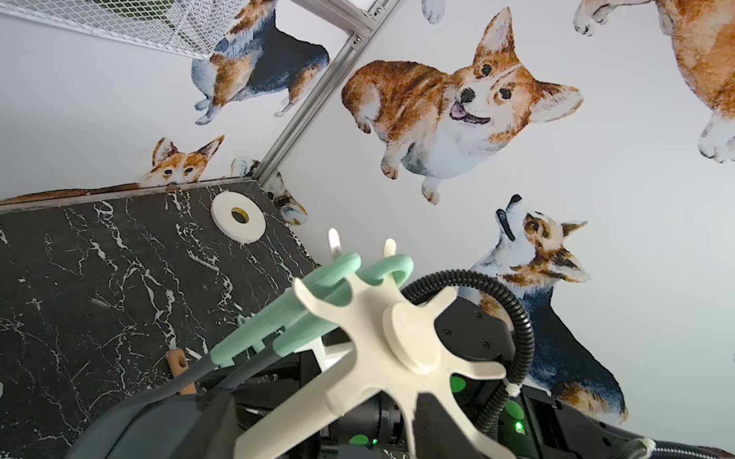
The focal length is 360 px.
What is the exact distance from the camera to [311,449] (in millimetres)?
246

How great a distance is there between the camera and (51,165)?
0.432 m

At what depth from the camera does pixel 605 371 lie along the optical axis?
0.669 m

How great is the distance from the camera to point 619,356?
65.6 cm

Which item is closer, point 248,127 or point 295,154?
point 248,127

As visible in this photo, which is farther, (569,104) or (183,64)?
(569,104)

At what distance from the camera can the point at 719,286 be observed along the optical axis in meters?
0.583

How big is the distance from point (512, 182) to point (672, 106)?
234 mm

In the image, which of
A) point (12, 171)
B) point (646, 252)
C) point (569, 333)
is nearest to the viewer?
point (12, 171)

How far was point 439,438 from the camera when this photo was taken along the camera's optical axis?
0.082m

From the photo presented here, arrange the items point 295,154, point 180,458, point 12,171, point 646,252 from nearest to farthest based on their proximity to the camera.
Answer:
1. point 180,458
2. point 12,171
3. point 646,252
4. point 295,154

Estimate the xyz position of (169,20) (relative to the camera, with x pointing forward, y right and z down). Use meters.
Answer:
(0.281, -0.171, -0.169)

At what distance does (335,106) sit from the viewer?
2.587 ft

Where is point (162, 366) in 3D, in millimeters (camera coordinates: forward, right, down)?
(448, -271, 169)

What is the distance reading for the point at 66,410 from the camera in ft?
1.154

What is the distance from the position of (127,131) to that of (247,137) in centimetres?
27.3

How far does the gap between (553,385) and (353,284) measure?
688 mm

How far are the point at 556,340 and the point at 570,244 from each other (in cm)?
16.6

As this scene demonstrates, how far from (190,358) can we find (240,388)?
0.899ft

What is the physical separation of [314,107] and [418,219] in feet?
1.094

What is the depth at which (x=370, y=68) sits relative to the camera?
744 mm

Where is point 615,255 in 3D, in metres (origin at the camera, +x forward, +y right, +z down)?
(0.633, 0.399, 0.037)
